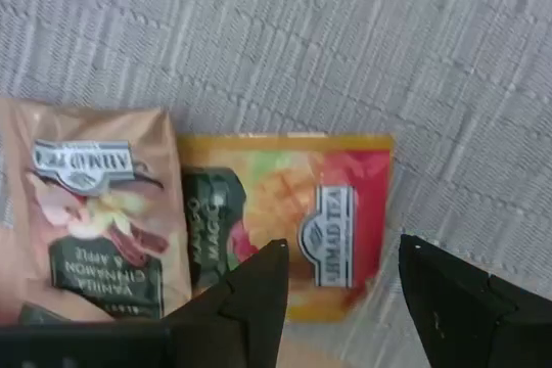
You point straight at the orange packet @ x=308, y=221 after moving 11 millimetres to the left and 7 millimetres up.
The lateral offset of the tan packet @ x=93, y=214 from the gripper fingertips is 83 millimetres to the left.
